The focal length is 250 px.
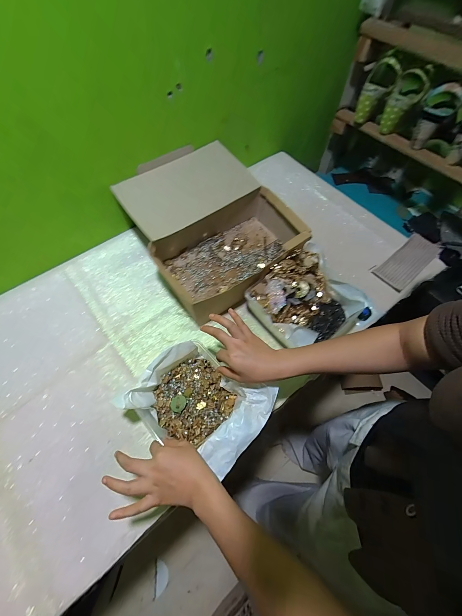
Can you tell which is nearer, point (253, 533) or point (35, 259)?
point (253, 533)

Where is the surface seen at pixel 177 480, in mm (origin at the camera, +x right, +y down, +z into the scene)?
(-72, 235, 346)

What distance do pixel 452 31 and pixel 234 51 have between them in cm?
51.6

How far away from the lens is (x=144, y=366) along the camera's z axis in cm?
54.2

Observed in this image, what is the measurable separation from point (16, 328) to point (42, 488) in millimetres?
326

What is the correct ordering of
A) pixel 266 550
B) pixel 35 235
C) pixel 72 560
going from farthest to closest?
1. pixel 35 235
2. pixel 72 560
3. pixel 266 550

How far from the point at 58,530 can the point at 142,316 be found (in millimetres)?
394

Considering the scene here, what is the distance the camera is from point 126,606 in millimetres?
859

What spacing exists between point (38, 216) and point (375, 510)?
766 millimetres

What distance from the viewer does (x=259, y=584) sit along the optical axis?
0.869ft

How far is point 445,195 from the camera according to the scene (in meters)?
0.91

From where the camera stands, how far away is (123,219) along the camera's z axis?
2.239ft

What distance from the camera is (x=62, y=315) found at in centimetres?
58.5

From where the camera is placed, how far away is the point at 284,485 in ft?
2.58

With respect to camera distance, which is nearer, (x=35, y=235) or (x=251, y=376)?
(x=251, y=376)

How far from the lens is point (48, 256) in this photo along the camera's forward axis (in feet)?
2.05

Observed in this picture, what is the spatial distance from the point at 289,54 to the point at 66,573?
1.12 m

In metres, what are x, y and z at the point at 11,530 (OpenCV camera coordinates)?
(-0.354, 0.358, 0.411)

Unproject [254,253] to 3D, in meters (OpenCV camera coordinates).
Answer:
(0.063, -0.145, 0.673)

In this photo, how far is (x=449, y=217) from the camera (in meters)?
0.84

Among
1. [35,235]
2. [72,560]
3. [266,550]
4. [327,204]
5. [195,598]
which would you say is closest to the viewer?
[266,550]

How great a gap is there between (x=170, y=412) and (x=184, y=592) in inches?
35.47

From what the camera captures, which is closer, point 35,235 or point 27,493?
point 27,493
